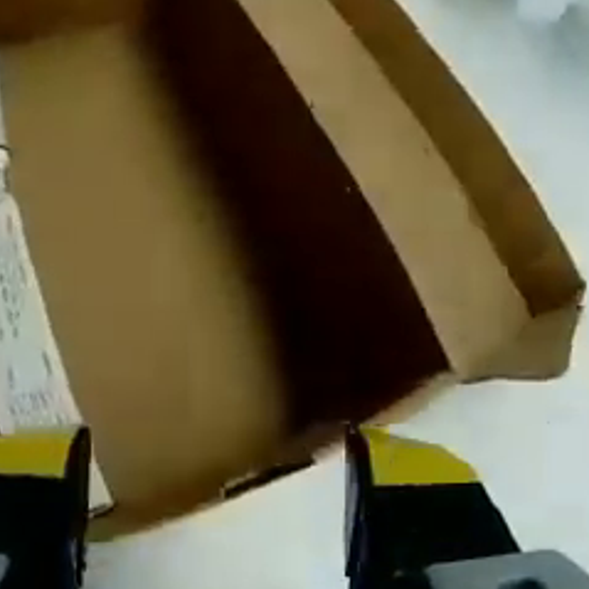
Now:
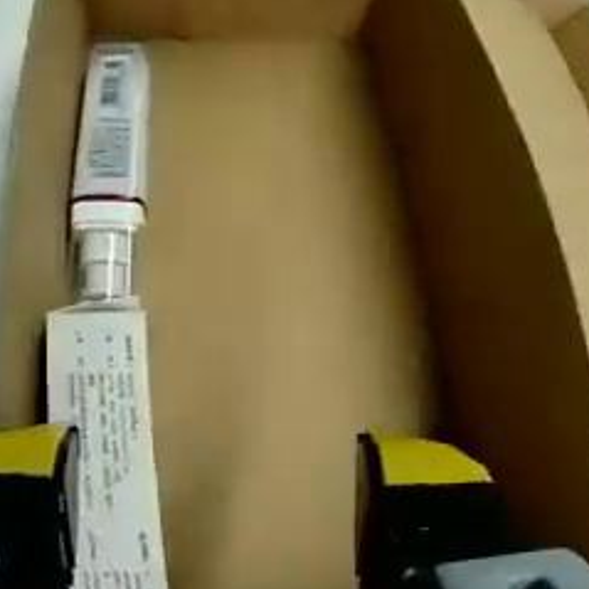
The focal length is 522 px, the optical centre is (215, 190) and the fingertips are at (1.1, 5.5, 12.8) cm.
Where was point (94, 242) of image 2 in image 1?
out of view
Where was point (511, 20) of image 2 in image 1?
out of view
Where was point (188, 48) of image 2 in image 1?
[21, 42]
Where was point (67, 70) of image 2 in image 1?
out of view
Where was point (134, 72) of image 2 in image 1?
out of view
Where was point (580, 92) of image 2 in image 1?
[348, 25]
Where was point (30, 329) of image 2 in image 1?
out of view
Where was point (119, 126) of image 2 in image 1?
out of view
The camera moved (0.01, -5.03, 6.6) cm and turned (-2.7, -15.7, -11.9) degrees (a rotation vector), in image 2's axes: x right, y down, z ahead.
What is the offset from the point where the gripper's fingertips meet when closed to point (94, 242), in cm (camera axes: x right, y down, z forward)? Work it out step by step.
Same point in image 1: out of view, so can't triangulate
Estimated depth ≈ 18.4 cm
Right of the camera ≈ -4.4 cm
Down from the camera ≈ 1.9 cm
From the fingertips = (right, down, depth) - fingertips = (-4.4, 1.9, 18.4) - (1.1, 5.5, 12.8) = (-5.5, -3.6, 5.6) cm
Between the fingers? no
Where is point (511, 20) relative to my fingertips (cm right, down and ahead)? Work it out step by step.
Same point in image 1: out of view, so can't triangulate
Estimated depth ≈ 21.1 cm
Right of the camera ≈ 14.1 cm
Down from the camera ≈ -8.1 cm
From the fingertips = (right, down, depth) - fingertips = (14.1, -8.1, 21.1) - (1.1, 5.5, 12.8) = (13.0, -13.6, 8.3) cm
Between the fingers? no
